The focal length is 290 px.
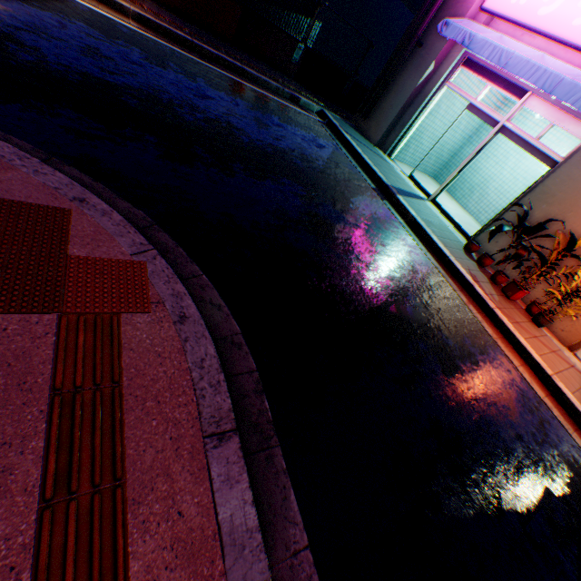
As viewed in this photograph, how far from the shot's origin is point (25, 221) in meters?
2.05

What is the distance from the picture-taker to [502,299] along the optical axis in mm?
6223

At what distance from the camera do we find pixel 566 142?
8578 millimetres

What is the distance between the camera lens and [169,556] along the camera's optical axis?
1.35 m

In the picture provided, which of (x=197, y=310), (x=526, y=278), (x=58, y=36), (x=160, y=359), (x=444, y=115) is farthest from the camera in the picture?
(x=444, y=115)

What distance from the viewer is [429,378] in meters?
3.55

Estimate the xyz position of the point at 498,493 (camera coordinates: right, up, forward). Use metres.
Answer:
(2.07, -2.02, 2.89)

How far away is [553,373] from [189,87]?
855 cm

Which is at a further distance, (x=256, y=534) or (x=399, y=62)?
(x=399, y=62)

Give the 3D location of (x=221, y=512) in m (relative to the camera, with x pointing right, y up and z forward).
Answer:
(-0.37, -1.18, 1.54)

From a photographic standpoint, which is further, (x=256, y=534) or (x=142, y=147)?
(x=142, y=147)

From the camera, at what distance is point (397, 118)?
9.58m

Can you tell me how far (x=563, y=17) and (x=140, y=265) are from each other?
9837mm

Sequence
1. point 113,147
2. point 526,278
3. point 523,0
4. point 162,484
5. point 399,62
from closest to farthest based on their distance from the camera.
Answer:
point 162,484 < point 113,147 < point 526,278 < point 523,0 < point 399,62

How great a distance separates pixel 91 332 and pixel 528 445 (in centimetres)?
492

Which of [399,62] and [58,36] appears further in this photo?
[399,62]

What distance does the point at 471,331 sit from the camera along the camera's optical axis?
4.95m

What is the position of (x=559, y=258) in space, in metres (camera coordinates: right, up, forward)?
(5.48, 0.66, 5.91)

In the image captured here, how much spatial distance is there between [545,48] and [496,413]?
855 centimetres

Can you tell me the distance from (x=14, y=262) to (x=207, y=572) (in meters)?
2.08

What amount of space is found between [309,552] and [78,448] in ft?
4.84

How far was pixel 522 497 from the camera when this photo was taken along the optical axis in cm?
302

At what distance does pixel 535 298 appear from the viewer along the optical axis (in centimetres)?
634
